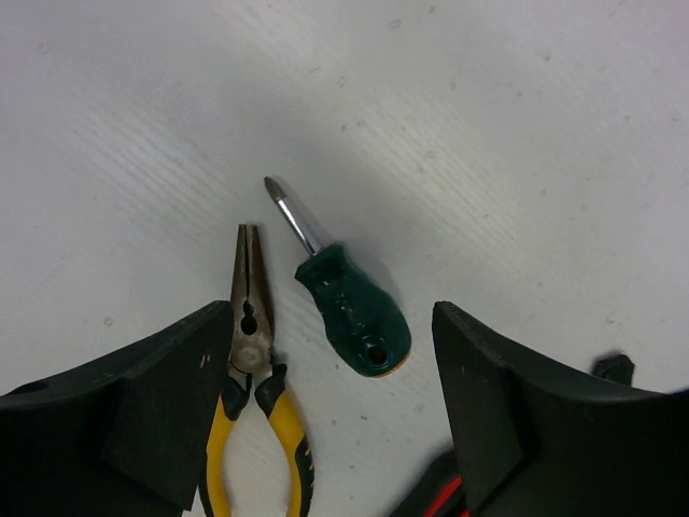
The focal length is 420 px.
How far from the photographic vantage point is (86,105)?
172 mm

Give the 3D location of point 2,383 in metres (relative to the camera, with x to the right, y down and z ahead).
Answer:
(-0.168, 0.058, 0.203)

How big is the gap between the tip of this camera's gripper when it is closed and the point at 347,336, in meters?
0.030

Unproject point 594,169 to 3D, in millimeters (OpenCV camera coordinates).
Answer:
(112, -43, 189)

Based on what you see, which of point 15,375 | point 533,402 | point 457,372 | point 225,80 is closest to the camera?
point 533,402

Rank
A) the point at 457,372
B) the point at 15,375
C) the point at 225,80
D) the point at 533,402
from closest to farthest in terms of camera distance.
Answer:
the point at 533,402 → the point at 457,372 → the point at 225,80 → the point at 15,375

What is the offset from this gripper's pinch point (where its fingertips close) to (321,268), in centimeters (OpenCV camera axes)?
(-0.5, -1.5, 3.0)

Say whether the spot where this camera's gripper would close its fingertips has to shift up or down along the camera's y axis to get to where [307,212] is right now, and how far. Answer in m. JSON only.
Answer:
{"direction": "up", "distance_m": 0.039}

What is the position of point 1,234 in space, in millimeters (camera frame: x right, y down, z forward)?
(-153, -13, 184)

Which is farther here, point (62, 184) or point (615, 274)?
point (615, 274)

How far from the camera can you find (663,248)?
200 mm

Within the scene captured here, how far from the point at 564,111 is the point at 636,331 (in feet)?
0.384

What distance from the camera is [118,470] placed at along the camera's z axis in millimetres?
77

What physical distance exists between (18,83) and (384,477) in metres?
0.251

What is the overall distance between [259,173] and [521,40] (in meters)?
0.123

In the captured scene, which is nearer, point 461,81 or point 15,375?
point 461,81

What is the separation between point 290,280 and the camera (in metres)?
0.195

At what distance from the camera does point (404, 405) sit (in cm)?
21.6

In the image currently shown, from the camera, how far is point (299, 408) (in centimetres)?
21.3

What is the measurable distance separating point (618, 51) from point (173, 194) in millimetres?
200

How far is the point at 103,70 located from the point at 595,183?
0.714 ft

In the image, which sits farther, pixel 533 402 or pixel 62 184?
pixel 62 184

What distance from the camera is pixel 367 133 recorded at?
18.0cm

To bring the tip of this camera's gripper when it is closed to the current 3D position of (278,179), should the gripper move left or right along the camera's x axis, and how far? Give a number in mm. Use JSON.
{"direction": "left", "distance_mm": 24}

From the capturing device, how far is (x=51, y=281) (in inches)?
7.49

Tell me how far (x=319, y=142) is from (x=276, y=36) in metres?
0.045

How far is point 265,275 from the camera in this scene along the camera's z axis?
0.621 feet
